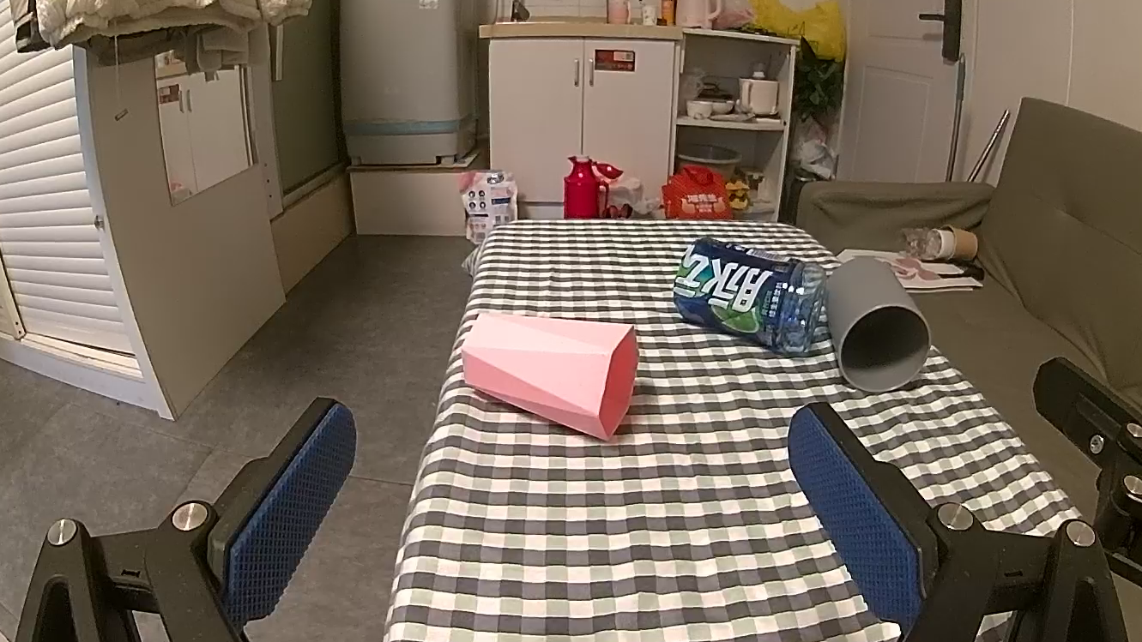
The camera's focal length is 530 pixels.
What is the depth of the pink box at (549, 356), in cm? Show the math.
Physical size ≈ 5.8 cm
Endpoints: (544, 417), (553, 319)
Apparent size = sqrt((553 - 544)^2 + (417 - 319)^2) = 98 px
Depth = focal length * physical size / apparent size = 530 * 5.8 / 98 = 31.4 cm
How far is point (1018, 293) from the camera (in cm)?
87.0
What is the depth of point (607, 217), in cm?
182.6
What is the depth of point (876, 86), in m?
1.807
